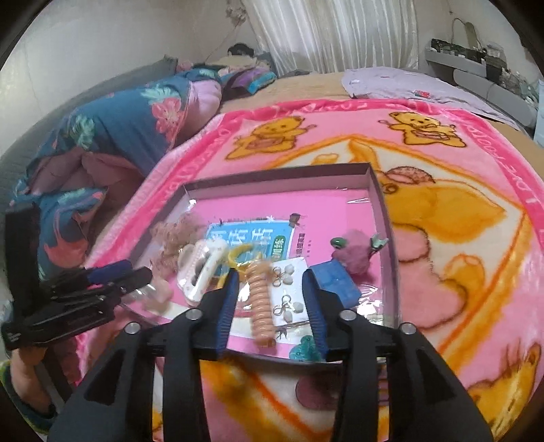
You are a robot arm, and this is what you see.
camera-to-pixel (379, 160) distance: 299 millimeters
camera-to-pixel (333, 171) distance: 260 millimeters
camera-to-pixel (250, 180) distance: 303 millimeters
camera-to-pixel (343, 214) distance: 237 millimeters
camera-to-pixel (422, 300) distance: 142 millimeters
